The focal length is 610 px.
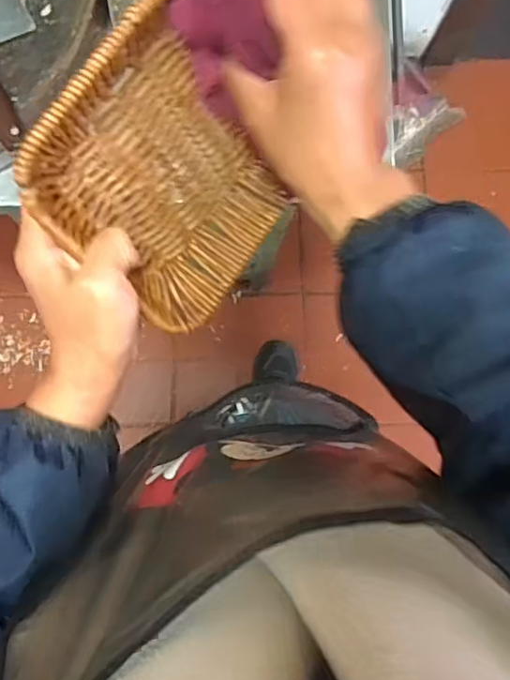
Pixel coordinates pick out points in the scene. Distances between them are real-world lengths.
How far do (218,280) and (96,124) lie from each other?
4.53 inches

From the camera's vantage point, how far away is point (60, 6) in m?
0.59

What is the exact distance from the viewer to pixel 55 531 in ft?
1.02

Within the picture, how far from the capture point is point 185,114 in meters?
0.34

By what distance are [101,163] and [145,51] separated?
6.4 centimetres

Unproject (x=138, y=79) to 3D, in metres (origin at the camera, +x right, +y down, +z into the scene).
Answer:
(-0.064, -0.140, 0.320)

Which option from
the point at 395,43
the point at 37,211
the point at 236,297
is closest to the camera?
the point at 37,211

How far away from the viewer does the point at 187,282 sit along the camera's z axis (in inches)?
14.57

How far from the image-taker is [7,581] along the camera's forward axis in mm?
297

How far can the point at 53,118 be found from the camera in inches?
10.46

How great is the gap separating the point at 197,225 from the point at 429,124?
1.23 m

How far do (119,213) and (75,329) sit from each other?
74 mm

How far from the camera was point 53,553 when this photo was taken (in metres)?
0.31

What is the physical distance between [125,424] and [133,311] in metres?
1.07

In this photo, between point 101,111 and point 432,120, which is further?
point 432,120

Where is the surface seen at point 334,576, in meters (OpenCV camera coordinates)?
(0.025, 0.079, 0.210)

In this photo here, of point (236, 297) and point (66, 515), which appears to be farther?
point (236, 297)

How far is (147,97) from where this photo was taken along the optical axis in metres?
0.33

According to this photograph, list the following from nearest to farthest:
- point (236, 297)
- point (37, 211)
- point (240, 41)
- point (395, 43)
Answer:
point (37, 211), point (240, 41), point (395, 43), point (236, 297)

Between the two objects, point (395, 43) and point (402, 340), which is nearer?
point (402, 340)

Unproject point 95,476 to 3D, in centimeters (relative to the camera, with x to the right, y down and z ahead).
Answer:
(-8.9, 7.5, 33.2)

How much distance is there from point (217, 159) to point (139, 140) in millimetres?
58

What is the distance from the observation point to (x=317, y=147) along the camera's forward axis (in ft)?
1.02
